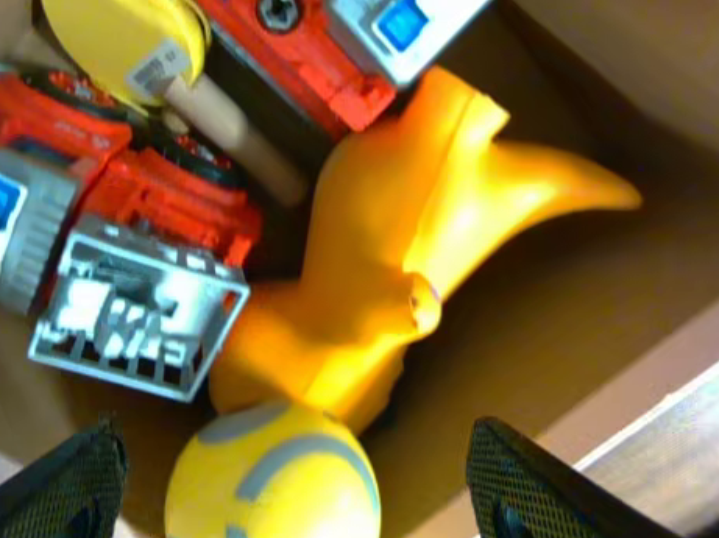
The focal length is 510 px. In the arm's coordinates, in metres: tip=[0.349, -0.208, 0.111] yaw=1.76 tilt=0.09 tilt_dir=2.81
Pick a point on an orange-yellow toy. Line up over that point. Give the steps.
Orange-yellow toy: pixel (431, 192)
Where the gripper would land: (287, 292)
Error right in the picture ≈ 0.040 m
Error up in the picture ≈ 0.034 m
Picture right, in the arm's axes = (cos(yaw), sin(yaw)) = (cos(1.76), sin(1.76)) = (-0.188, 0.982)
Picture up, in the arm's axes = (-sin(yaw), cos(yaw)) = (-0.982, -0.188)
Move = error right × picture right + error up × picture up = 0.040 × (-0.188, 0.982) + 0.034 × (-0.982, -0.188) = (-0.041, 0.033) m
New position = tip + move = (0.349, -0.208) + (-0.041, 0.033) = (0.308, -0.175) m
Distance to move = √((-0.041)² + 0.033²) = 0.053 m
Lined up before moving (within 0.02 m)? 0.053 ≥ 0.02, so no
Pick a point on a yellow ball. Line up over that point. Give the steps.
Yellow ball: pixel (272, 484)
Where the gripper would land: (287, 292)
Error right in the picture ≈ -0.004 m
Error up in the picture ≈ -0.025 m
Picture right, in the arm's axes = (cos(yaw), sin(yaw)) = (cos(1.76), sin(1.76)) = (-0.188, 0.982)
Picture up, in the arm's axes = (-sin(yaw), cos(yaw)) = (-0.982, -0.188)
Move = error right × picture right + error up × picture up = -0.004 × (-0.188, 0.982) + (-0.025) × (-0.982, -0.188) = (0.025, 0.001) m
New position = tip + move = (0.349, -0.208) + (0.025, 0.001) = (0.374, -0.207) m
Distance to move = √(0.025² + 0.001²) = 0.025 m
Lined up before moving (within 0.02 m)? 0.025 ≥ 0.02, so no
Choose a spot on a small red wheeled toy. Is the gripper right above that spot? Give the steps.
Small red wheeled toy: pixel (99, 231)
Where the gripper would land: (287, 292)
Error right in the picture ≈ -0.044 m
Error up in the picture ≈ 0.031 m
Picture right, in the arm's axes = (cos(yaw), sin(yaw)) = (cos(1.76), sin(1.76)) = (-0.188, 0.982)
Picture up, in the arm's axes = (-sin(yaw), cos(yaw)) = (-0.982, -0.188)
Move = error right × picture right + error up × picture up = -0.044 × (-0.188, 0.982) + 0.031 × (-0.982, -0.188) = (-0.022, -0.049) m
New position = tip + move = (0.349, -0.208) + (-0.022, -0.049) = (0.327, -0.257) m
Distance to move = √((-0.022)² + (-0.049)²) = 0.054 m
Lined up (within 0.02 m)? 0.054 ≥ 0.02, so no
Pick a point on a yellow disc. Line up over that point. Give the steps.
Yellow disc: pixel (130, 28)
Where the gripper would land: (287, 292)
Error right in the picture ≈ -0.043 m
Error up in the picture ≈ 0.077 m
Picture right, in the arm's axes = (cos(yaw), sin(yaw)) = (cos(1.76), sin(1.76)) = (-0.188, 0.982)
Picture up, in the arm's axes = (-sin(yaw), cos(yaw)) = (-0.982, -0.188)
Move = error right × picture right + error up × picture up = -0.043 × (-0.188, 0.982) + 0.077 × (-0.982, -0.188) = (-0.068, -0.057) m
New position = tip + move = (0.349, -0.208) + (-0.068, -0.057) = (0.281, -0.265) m
Distance to move = √((-0.068)² + (-0.057)²) = 0.089 m
Lined up before moving (within 0.02 m)? 0.089 ≥ 0.02, so no
